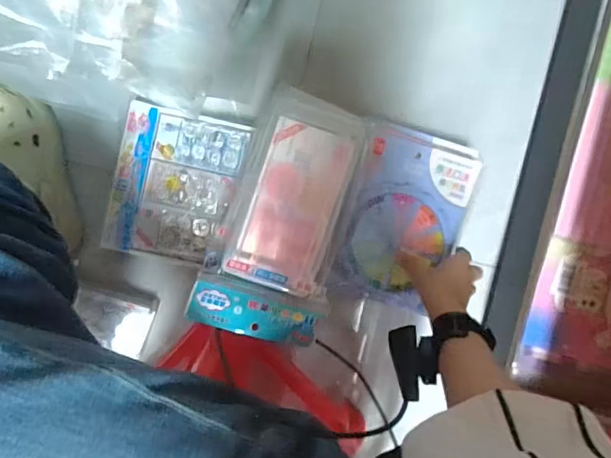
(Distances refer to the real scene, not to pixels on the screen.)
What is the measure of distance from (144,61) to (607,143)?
0.538m

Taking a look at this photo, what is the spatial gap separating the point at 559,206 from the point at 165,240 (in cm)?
51.5

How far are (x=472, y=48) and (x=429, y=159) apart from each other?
9.13 inches

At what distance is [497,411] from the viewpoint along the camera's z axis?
1.063ft

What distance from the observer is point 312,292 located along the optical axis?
46.3 cm

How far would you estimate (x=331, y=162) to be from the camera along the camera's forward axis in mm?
468

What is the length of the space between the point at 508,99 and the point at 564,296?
30.8 centimetres

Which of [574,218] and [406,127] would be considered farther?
[406,127]

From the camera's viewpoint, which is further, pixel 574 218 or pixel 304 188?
pixel 574 218

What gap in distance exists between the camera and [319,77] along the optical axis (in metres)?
0.697

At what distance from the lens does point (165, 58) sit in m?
0.385

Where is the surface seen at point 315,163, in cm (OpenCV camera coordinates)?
(1.0, -6.4, 46.9)

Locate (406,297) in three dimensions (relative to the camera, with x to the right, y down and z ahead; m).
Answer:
(0.129, 0.087, 0.621)

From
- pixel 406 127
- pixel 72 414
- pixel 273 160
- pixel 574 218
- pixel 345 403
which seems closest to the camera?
pixel 72 414

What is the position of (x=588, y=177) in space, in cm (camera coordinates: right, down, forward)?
(34.4, -6.3, 59.5)

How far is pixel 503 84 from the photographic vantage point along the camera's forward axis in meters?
0.735

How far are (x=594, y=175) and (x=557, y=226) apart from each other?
7.6cm

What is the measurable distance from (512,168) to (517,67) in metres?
0.152

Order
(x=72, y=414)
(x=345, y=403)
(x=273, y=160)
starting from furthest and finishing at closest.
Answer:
1. (x=345, y=403)
2. (x=273, y=160)
3. (x=72, y=414)

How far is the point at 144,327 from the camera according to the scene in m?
0.691

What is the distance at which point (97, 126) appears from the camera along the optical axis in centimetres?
67.6

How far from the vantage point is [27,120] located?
0.641 meters
